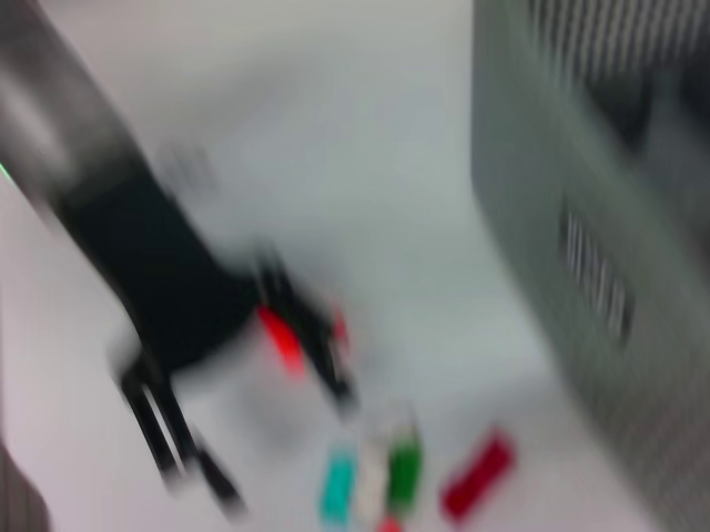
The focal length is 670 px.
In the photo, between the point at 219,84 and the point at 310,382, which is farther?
the point at 219,84

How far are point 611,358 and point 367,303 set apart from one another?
0.546 feet

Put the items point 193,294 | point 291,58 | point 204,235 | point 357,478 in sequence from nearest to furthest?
point 193,294 < point 357,478 < point 204,235 < point 291,58

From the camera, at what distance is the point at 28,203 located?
0.501 m

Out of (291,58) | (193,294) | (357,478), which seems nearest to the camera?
(193,294)

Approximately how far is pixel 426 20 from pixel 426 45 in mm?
29

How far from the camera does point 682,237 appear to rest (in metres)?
0.427

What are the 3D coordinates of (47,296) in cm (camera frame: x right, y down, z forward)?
(-21.3, 1.8, 46.0)

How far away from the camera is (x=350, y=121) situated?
0.508 metres

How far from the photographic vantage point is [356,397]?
15.74 inches

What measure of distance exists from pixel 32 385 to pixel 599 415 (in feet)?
1.111

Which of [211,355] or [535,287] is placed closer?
[211,355]

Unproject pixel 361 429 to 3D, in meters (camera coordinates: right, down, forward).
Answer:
(0.000, 0.093, 0.390)

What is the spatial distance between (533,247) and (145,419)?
0.209 meters

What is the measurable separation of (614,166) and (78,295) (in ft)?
1.160

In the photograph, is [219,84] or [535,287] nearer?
[535,287]

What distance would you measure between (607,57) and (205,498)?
37.2 centimetres

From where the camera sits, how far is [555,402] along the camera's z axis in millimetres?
384

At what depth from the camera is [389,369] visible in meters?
0.406

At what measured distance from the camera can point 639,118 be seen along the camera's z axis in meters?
0.470

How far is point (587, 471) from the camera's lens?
1.197ft

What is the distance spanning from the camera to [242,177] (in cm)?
49.2

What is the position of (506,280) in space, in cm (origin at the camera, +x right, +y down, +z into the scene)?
(9.0, 0.7, 41.9)
